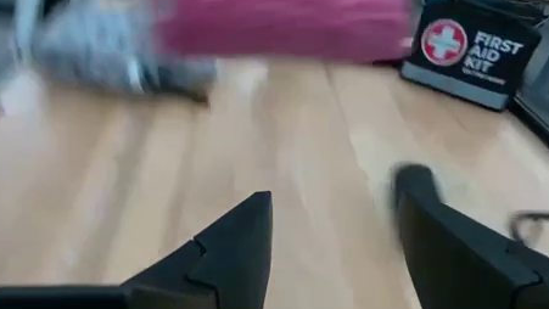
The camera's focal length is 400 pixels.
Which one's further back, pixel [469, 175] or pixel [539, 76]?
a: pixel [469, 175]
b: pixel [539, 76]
b
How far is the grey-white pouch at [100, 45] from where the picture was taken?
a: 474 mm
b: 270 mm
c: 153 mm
a
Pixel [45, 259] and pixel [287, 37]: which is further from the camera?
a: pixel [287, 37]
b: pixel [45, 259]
b
